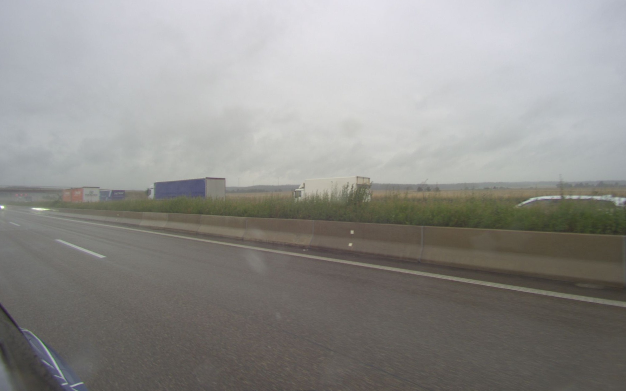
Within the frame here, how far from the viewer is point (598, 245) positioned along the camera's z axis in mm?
5650

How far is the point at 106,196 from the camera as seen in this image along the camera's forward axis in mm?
58402

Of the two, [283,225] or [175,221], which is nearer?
[283,225]

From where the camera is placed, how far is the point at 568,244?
5899mm

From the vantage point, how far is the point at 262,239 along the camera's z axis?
37.9 feet

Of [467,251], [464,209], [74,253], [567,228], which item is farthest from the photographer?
[74,253]

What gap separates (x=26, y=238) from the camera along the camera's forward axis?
14.0m

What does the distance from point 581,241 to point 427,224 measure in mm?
2883

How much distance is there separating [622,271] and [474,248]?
228cm

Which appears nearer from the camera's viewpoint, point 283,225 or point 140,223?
point 283,225

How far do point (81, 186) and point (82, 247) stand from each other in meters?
55.4

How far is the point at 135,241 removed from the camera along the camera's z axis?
41.0ft

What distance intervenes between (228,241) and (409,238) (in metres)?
7.45

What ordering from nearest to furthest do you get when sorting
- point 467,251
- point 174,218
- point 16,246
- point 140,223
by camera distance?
1. point 467,251
2. point 16,246
3. point 174,218
4. point 140,223

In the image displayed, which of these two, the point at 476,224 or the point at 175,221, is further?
the point at 175,221

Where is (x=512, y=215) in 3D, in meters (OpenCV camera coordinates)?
(4.27, 0.43, 6.81)

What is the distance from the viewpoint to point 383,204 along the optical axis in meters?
9.69

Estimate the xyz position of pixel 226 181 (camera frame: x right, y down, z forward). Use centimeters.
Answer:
(-907, -139, 3622)

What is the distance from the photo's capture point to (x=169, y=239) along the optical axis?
12.7 m

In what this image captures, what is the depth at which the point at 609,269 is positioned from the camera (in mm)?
5500

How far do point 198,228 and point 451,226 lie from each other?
11.1m

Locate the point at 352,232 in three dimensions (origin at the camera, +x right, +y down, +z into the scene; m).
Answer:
(1.24, 1.04, 9.08)

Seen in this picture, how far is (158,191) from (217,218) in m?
35.1
